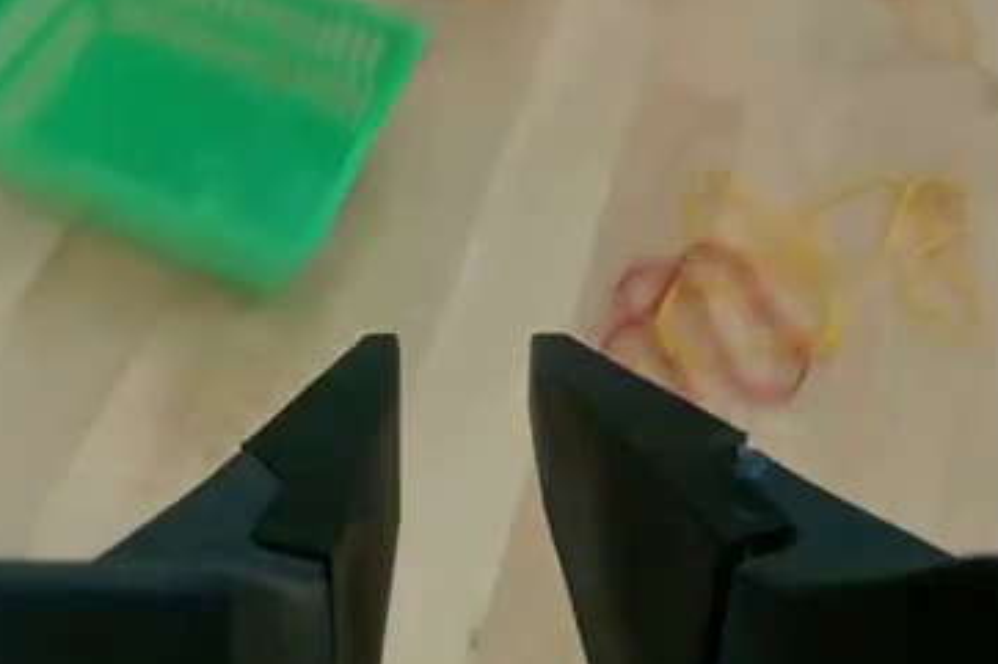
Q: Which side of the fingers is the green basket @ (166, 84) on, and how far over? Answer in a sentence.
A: The lateral shift required before the jaws line up with the green basket is 0.102m left.
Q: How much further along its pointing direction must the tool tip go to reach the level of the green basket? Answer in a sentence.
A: The fingertips would come level with the green basket after a forward move of 0.273m.
